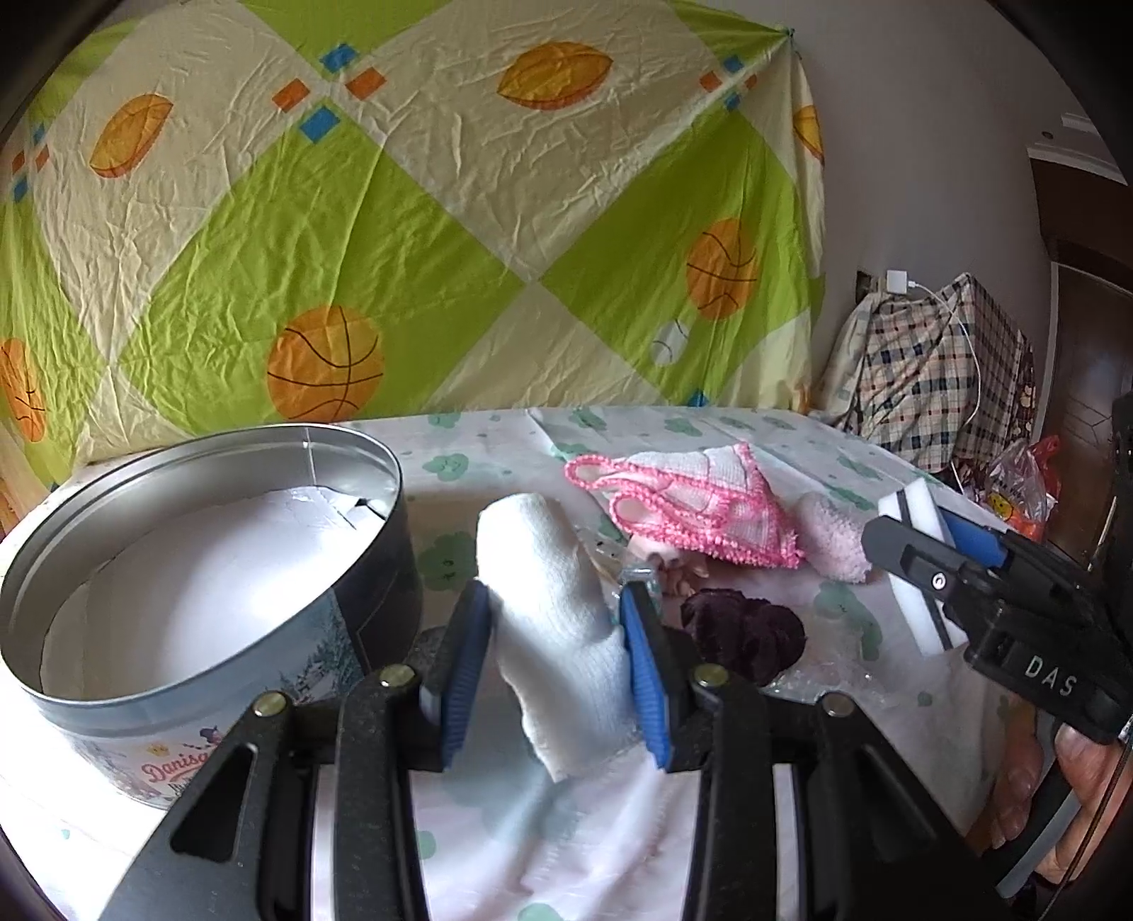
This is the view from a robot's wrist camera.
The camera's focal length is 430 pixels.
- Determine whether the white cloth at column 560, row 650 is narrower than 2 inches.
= yes
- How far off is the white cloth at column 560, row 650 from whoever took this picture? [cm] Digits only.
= 10.0
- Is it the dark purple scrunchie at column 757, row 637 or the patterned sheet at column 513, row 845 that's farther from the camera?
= dark purple scrunchie
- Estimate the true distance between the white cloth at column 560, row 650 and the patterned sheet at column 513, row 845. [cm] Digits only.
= 7.9
